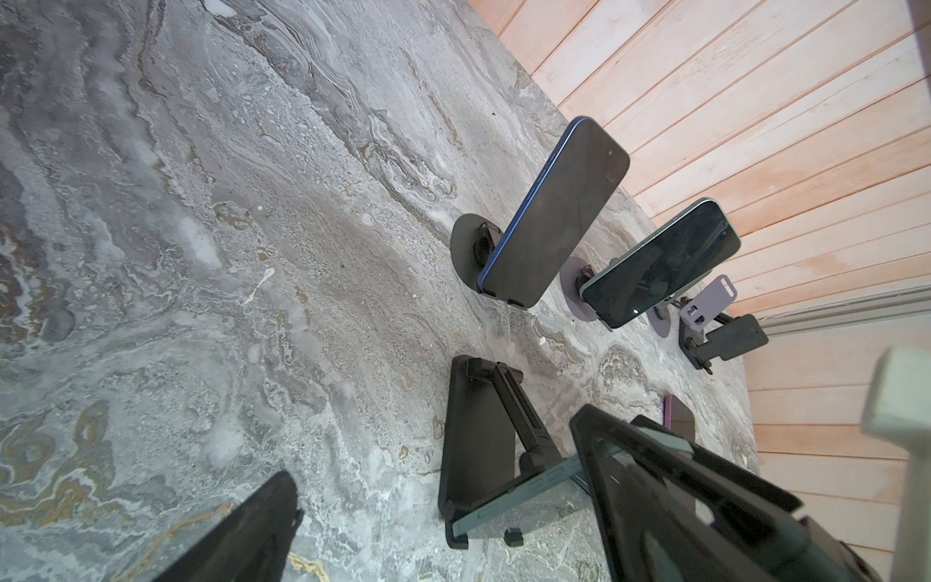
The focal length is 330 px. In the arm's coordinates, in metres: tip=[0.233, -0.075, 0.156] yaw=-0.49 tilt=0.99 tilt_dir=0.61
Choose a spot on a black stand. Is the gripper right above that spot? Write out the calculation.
Black stand: at (489, 409)
Going straight down, the gripper lands at: (326, 456)
Gap right in the image ≈ 0.127 m
Gap up in the image ≈ 0.030 m
Image right, in the arm's axes = (cos(yaw), sin(yaw)) = (cos(-0.49), sin(-0.49)) = (0.882, -0.471)
Image up, in the arm's axes = (-sin(yaw), cos(yaw)) = (0.471, 0.882)
Move = gap right × image right + gap up × image up = 0.127 × (0.882, -0.471) + 0.030 × (0.471, 0.882) = (0.126, -0.033) m
Target = tip + move = (0.233, -0.075) + (0.126, -0.033) = (0.359, -0.108) m
Distance to move = √(0.126² + (-0.033)²) = 0.130 m
Lined up (within 0.02 m)? 0.130 ≥ 0.02, so no
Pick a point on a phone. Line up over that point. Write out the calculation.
Phone: at (586, 166)
Going straight down, the gripper lands at: (326, 456)
Gap right in the image ≈ 0.131 m
Gap up in the image ≈ 0.188 m
Image right, in the arm's axes = (cos(yaw), sin(yaw)) = (cos(-0.49), sin(-0.49)) = (0.882, -0.471)
Image up, in the arm's axes = (-sin(yaw), cos(yaw)) = (0.471, 0.882)
Move = gap right × image right + gap up × image up = 0.131 × (0.882, -0.471) + 0.188 × (0.471, 0.882) = (0.204, 0.104) m
Target = tip + move = (0.233, -0.075) + (0.204, 0.104) = (0.437, 0.029) m
Distance to move = √(0.204² + 0.104²) = 0.229 m
Lined up before the move (within 0.02 m)? 0.229 ≥ 0.02, so no
